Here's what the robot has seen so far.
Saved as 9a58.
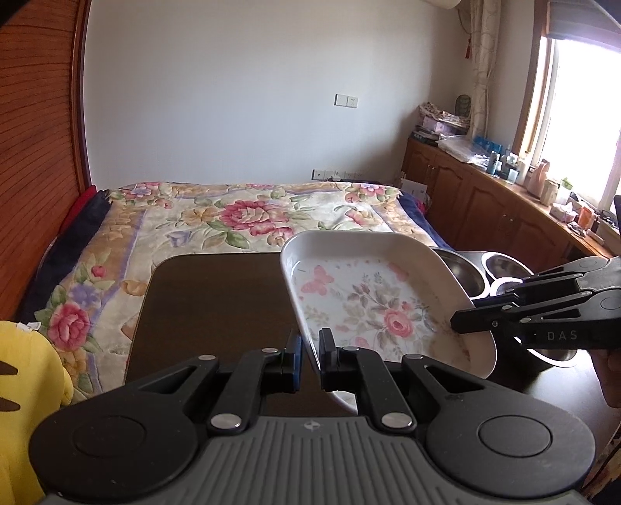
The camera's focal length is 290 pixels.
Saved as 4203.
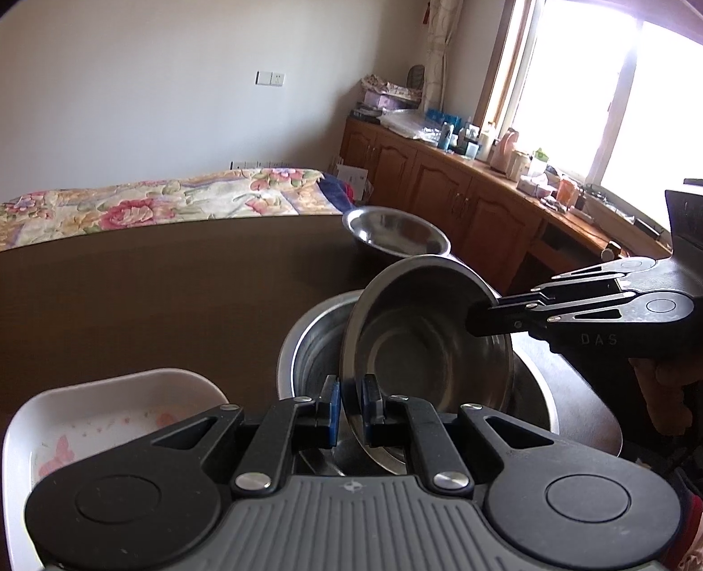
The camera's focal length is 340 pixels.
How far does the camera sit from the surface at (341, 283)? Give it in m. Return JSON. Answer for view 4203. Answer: {"answer_m": 0.354}
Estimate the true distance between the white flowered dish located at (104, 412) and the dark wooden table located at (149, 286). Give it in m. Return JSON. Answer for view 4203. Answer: {"answer_m": 0.154}
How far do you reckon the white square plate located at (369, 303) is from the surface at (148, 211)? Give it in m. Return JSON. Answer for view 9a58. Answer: {"answer_m": 1.064}
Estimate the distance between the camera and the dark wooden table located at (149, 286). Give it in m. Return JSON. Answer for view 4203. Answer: {"answer_m": 0.279}
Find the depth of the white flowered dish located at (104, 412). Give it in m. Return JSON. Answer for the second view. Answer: {"answer_m": 0.152}
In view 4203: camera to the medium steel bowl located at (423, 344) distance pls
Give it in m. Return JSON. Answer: {"answer_m": 0.211}
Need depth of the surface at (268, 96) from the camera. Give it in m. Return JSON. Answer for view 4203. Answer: {"answer_m": 1.789}
